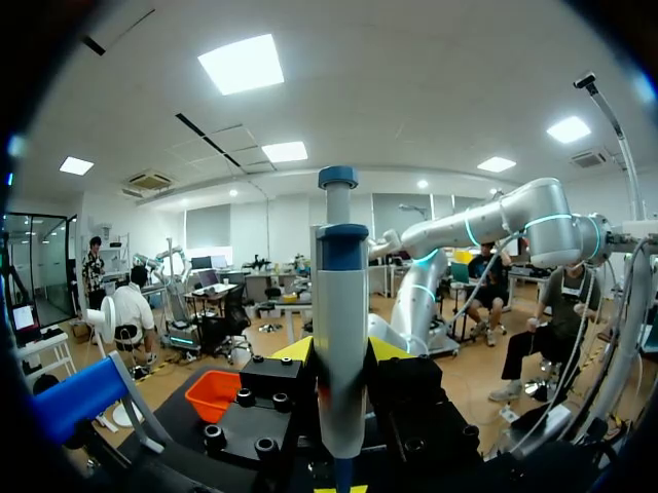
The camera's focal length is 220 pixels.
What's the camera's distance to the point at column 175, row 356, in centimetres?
Looks like 186.9 cm.

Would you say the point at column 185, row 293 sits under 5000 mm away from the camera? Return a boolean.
True

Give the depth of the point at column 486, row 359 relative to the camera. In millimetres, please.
1696 mm, roughly.

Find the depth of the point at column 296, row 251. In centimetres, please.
It's roughly 512.9 cm from the lens.

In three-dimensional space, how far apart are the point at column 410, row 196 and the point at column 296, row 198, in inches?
Somewhere around 113.9 in.

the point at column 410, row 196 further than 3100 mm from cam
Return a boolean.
True

